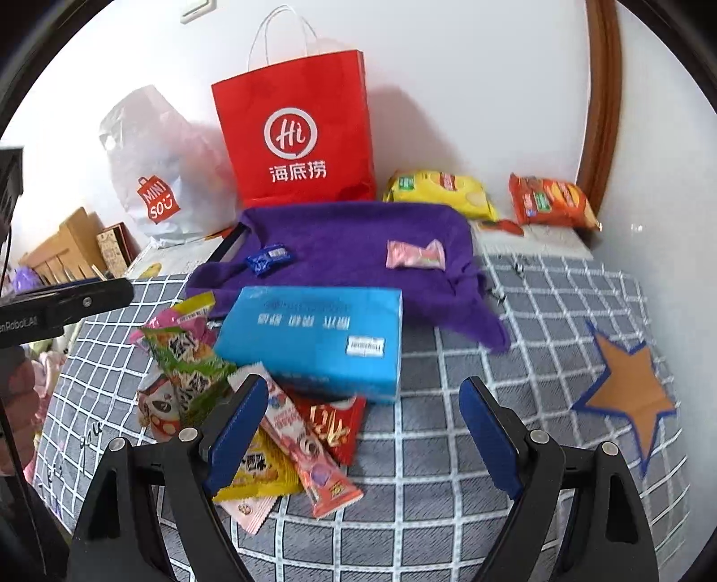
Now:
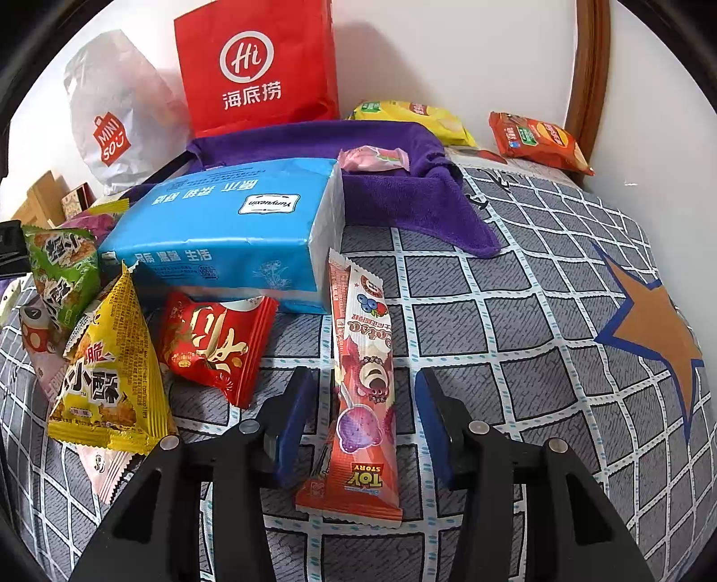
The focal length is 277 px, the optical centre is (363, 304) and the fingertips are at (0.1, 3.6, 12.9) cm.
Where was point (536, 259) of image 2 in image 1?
[536, 349]
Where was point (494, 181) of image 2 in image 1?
[512, 268]
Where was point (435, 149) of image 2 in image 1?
[466, 255]
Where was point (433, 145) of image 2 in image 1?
[464, 246]
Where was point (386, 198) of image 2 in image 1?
[430, 308]
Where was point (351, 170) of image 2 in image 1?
[399, 266]
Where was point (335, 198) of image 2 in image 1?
[402, 325]
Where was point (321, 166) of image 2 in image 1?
[391, 301]
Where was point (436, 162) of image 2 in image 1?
[467, 273]
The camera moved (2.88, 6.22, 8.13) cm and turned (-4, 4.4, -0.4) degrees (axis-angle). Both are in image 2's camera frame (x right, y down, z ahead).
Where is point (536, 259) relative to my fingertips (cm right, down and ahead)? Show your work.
Same point in image 1: (536, 349)
Lens distortion: too large to triangulate
Estimated depth: about 17.2 cm
Right of the camera: about 12.6 cm
Down from the camera: about -3.3 cm
From the fingertips = (right, down, depth) - fingertips = (12.6, -3.3, 17.2) - (0.1, 3.6, 12.9) = (12.5, -6.9, 4.3) cm
Between the fingers? no
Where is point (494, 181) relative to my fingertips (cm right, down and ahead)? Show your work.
Same point in image 1: (512, 268)
Lens distortion: too large to triangulate
Estimated depth: about 25.0 cm
Right of the camera: about 14.0 cm
Down from the camera: about -13.2 cm
From the fingertips = (right, down, depth) - fingertips = (14.0, -13.2, 25.0) - (0.1, 3.6, 12.9) = (13.9, -16.8, 12.1) cm
Between the fingers? no
